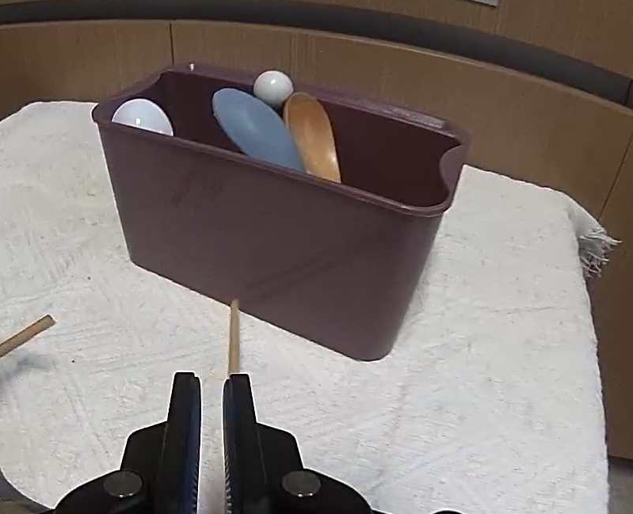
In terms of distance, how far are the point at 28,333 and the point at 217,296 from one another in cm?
11.5

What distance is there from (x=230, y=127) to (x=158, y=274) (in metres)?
0.118

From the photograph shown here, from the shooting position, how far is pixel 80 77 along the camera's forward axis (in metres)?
0.468

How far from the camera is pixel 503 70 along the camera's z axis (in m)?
0.374

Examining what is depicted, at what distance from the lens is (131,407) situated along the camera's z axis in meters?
0.225

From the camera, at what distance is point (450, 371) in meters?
0.262

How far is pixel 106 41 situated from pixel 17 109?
0.187m

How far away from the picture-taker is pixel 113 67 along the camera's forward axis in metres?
0.453

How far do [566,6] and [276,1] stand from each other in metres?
0.248

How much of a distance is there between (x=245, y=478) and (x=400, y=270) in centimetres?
14.9

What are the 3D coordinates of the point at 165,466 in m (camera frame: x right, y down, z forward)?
(-0.026, 0.039, 0.081)

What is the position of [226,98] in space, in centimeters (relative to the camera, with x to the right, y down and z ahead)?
(-4.2, -7.8, 22.8)

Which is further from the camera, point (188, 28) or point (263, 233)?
point (188, 28)

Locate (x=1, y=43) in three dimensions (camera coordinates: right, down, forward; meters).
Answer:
(-0.363, -0.263, 0.453)

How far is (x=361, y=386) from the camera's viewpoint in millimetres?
250

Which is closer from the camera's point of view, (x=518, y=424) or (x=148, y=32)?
(x=518, y=424)

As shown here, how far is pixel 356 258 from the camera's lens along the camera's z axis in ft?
0.718

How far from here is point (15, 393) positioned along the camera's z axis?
21.7 centimetres

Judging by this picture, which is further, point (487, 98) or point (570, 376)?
point (487, 98)

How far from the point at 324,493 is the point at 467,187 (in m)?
0.364

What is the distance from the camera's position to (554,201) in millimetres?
404

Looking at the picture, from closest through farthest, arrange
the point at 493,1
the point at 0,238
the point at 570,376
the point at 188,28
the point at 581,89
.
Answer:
the point at 570,376 → the point at 0,238 → the point at 493,1 → the point at 581,89 → the point at 188,28

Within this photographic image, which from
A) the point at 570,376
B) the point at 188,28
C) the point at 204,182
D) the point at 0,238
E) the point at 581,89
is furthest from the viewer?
the point at 188,28
